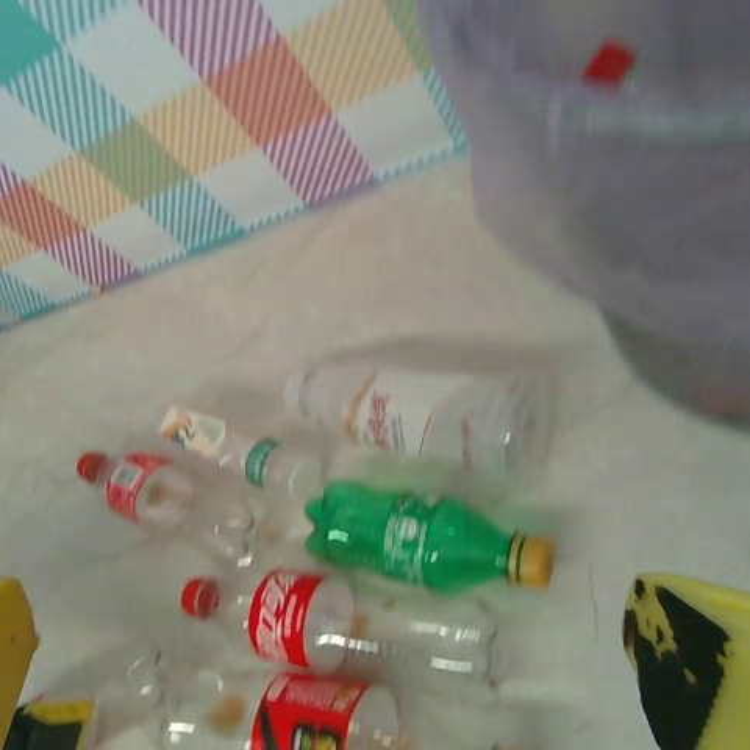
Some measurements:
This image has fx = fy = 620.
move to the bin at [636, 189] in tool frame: 9 cm to the right / 4 cm up / 11 cm forward
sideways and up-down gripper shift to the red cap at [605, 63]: 15 cm to the right / 8 cm up
